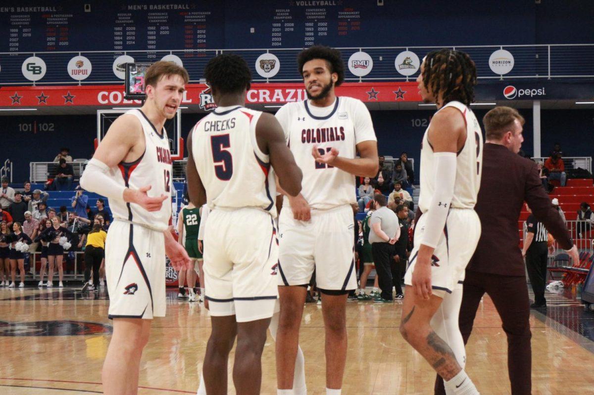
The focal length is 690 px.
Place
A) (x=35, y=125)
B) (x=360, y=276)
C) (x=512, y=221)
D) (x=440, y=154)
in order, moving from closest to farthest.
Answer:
1. (x=440, y=154)
2. (x=512, y=221)
3. (x=360, y=276)
4. (x=35, y=125)

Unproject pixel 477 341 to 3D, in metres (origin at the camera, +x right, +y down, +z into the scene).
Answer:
(1.97, 1.57, 7.46)

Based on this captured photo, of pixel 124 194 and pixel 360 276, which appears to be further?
pixel 360 276

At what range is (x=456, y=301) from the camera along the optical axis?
3.70 metres

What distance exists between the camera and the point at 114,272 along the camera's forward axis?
3.62 metres

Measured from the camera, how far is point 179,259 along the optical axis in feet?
13.5

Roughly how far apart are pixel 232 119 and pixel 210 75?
0.92 ft

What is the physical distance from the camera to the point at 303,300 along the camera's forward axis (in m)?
4.25

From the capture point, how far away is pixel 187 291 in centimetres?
1456

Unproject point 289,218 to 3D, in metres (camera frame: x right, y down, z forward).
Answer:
(-0.05, 0.13, 4.27)

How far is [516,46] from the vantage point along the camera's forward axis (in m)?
22.4

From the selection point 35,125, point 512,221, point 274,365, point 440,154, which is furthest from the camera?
point 35,125

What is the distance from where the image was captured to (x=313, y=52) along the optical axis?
433 cm

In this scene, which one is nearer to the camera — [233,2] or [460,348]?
[460,348]

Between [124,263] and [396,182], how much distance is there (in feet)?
47.9

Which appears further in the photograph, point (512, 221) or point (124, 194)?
point (512, 221)

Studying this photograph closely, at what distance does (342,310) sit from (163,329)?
476 centimetres

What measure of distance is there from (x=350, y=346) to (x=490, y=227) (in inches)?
134

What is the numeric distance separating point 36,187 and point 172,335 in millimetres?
15643

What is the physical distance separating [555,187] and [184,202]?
38.6 feet

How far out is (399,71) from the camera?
24031 millimetres

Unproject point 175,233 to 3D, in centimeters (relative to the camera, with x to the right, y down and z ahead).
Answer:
(-271, 80, 1538)

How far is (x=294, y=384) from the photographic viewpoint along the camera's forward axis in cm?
424
